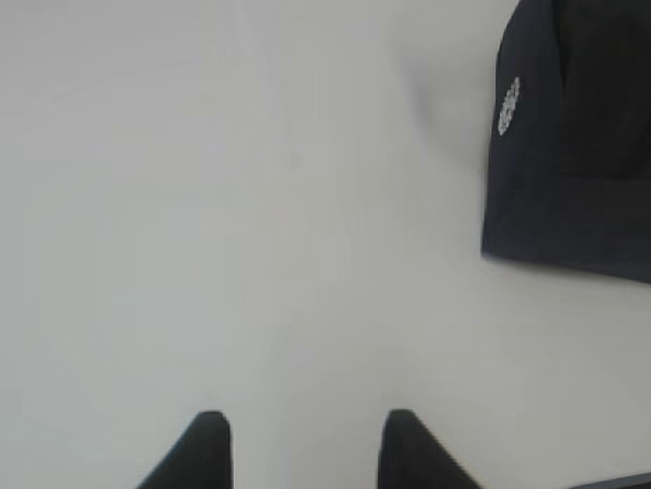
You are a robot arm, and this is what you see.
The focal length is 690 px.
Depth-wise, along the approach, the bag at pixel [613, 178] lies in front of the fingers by 23.1 cm.
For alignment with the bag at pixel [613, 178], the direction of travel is right.
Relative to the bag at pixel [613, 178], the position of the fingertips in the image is lower.
